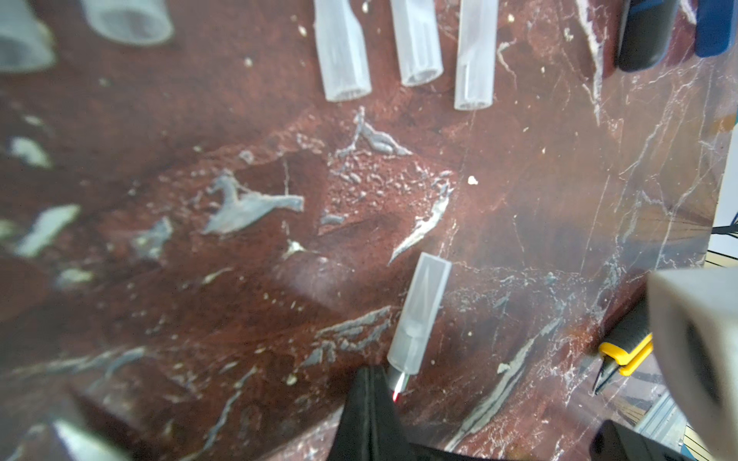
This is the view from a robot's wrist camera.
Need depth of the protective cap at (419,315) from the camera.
9.9cm
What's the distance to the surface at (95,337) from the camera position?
6.0cm
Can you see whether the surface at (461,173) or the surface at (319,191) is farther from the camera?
the surface at (461,173)
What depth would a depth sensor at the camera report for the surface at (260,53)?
6.5cm
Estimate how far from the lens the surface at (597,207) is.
16.0cm
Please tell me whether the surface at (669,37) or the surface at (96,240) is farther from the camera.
the surface at (669,37)
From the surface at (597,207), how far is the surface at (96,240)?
22.9cm
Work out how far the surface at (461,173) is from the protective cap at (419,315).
5.5cm
